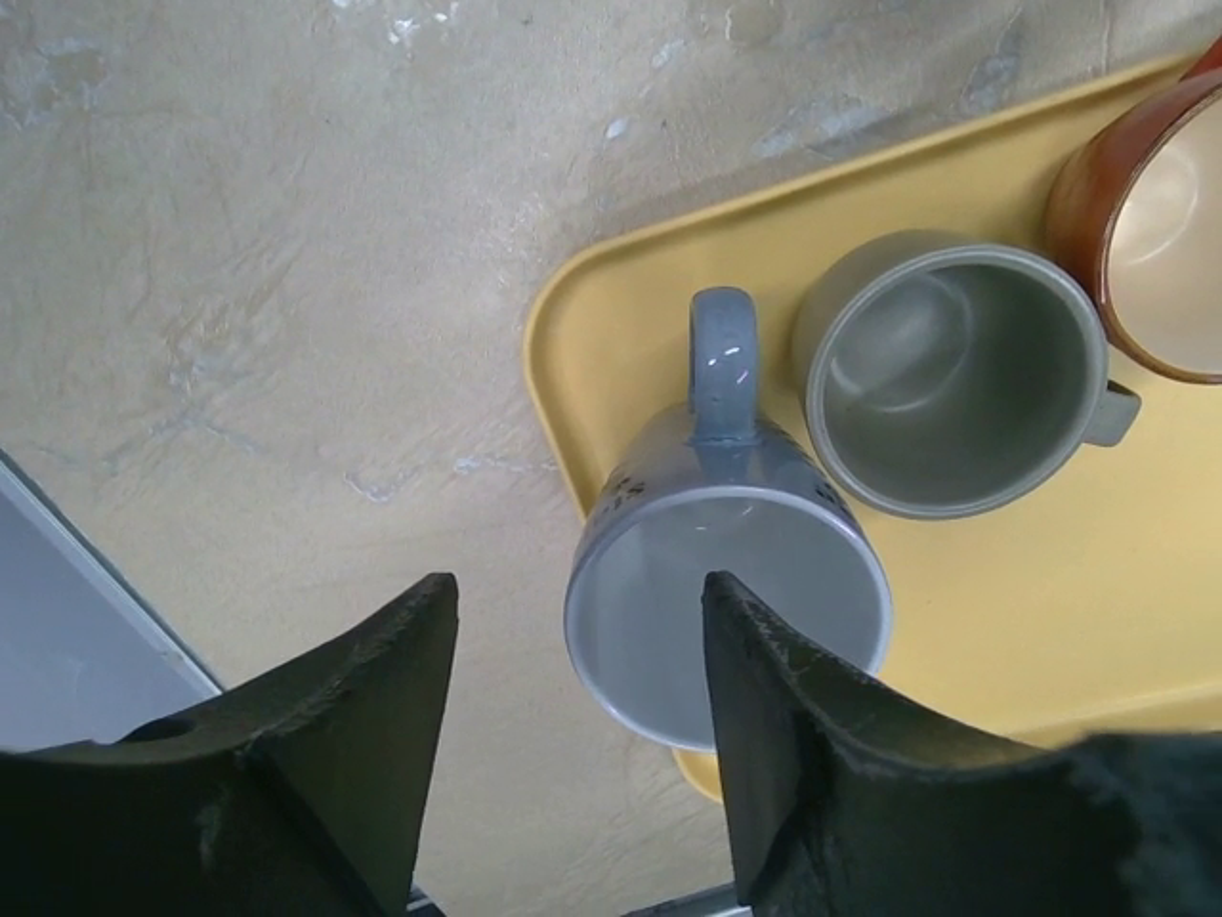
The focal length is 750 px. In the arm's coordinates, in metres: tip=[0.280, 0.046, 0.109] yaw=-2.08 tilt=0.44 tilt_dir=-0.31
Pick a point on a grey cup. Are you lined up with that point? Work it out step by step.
Grey cup: at (646, 597)
Going straight down, the gripper lands at: (584, 570)
Error right in the image ~ 0.013 m
Error up in the image ~ -0.009 m
Image right, in the arm's axes = (cos(yaw), sin(yaw)) = (cos(-2.08), sin(-2.08)) = (-0.487, -0.873)
Image up, in the arm's axes = (-sin(yaw), cos(yaw)) = (0.873, -0.487)
Move = error right * image right + error up * image up = 0.013 * (-0.487, -0.873) + (-0.009) * (0.873, -0.487) = (-0.014, -0.007) m
Target = tip + move = (0.280, 0.046) + (-0.014, -0.007) = (0.266, 0.039) m
Distance to move = sqrt((-0.014)**2 + (-0.007)**2) = 0.016 m
Lined up (within 0.02 m)? 0.016 < 0.02, so yes
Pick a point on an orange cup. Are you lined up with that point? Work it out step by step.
Orange cup: at (1156, 230)
Going straight down, the gripper lands at: (584, 570)
Error right in the image ~ 0.144 m
Error up in the image ~ 0.063 m
Image right, in the arm's axes = (cos(yaw), sin(yaw)) = (cos(-2.08), sin(-2.08)) = (-0.487, -0.873)
Image up, in the arm's axes = (-sin(yaw), cos(yaw)) = (0.873, -0.487)
Move = error right * image right + error up * image up = 0.144 * (-0.487, -0.873) + 0.063 * (0.873, -0.487) = (-0.015, -0.156) m
Target = tip + move = (0.280, 0.046) + (-0.015, -0.156) = (0.265, -0.110) m
Distance to move = sqrt((-0.015)**2 + (-0.156)**2) = 0.157 m
Lined up (within 0.02 m)? 0.157 >= 0.02, so no
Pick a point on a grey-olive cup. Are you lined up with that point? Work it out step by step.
Grey-olive cup: at (949, 373)
Going straight down, the gripper lands at: (584, 570)
Error right in the image ~ 0.096 m
Error up in the image ~ 0.023 m
Image right, in the arm's axes = (cos(yaw), sin(yaw)) = (cos(-2.08), sin(-2.08)) = (-0.487, -0.873)
Image up, in the arm's axes = (-sin(yaw), cos(yaw)) = (0.873, -0.487)
Move = error right * image right + error up * image up = 0.096 * (-0.487, -0.873) + 0.023 * (0.873, -0.487) = (-0.027, -0.095) m
Target = tip + move = (0.280, 0.046) + (-0.027, -0.095) = (0.253, -0.049) m
Distance to move = sqrt((-0.027)**2 + (-0.095)**2) = 0.099 m
Lined up (within 0.02 m)? 0.099 >= 0.02, so no
